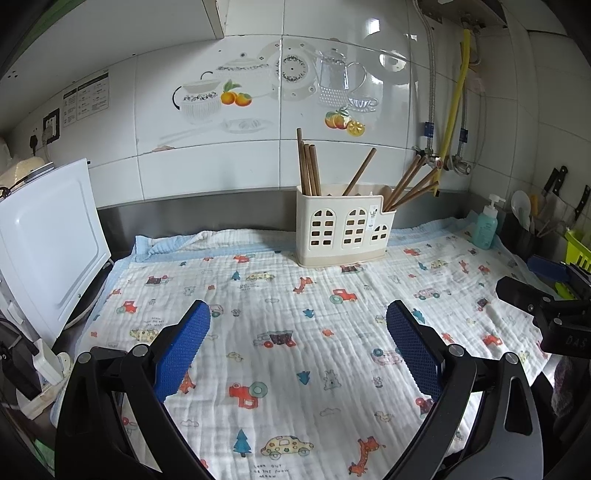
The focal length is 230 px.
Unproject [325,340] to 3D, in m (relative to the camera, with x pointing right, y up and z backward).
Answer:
(0.037, -0.136, -0.281)

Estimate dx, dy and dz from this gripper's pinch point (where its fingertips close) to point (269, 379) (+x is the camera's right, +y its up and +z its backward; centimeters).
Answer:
(-3.3, -12.9, -9.6)

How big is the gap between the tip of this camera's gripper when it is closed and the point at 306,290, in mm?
245

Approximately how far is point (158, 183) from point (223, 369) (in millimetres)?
417

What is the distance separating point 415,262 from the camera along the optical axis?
0.444m

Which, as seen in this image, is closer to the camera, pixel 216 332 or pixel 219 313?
pixel 216 332

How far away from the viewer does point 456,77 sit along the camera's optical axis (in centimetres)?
42.8

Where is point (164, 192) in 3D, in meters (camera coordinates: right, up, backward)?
(-0.306, 0.106, -0.449)

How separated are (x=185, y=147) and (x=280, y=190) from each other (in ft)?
0.766

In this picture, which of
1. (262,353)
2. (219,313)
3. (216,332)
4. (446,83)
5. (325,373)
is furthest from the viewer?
(446,83)

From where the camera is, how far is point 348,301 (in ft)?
1.143

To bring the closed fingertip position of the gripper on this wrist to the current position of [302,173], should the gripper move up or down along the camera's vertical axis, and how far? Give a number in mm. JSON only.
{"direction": "up", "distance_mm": 132}

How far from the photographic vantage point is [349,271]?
0.418m

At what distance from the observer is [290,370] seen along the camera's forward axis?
0.240 m

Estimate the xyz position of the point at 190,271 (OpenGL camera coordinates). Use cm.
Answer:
(-20.6, -6.2, -39.9)

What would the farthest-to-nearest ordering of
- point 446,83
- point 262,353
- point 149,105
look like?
point 446,83 > point 149,105 > point 262,353

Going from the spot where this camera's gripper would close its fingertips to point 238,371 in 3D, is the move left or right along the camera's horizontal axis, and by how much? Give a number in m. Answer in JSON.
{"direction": "left", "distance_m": 0.071}

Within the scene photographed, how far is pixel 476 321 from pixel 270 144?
531 millimetres

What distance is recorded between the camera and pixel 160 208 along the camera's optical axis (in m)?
0.442

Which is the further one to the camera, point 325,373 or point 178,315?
point 178,315

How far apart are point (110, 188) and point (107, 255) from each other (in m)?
0.162

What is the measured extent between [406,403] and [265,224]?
43.8cm

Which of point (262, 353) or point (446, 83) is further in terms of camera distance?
point (446, 83)

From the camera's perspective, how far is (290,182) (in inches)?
19.93

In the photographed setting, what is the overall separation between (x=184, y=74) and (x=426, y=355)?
55.1 centimetres

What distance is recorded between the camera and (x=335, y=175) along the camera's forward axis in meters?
0.519

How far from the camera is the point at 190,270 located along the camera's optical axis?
0.399 metres
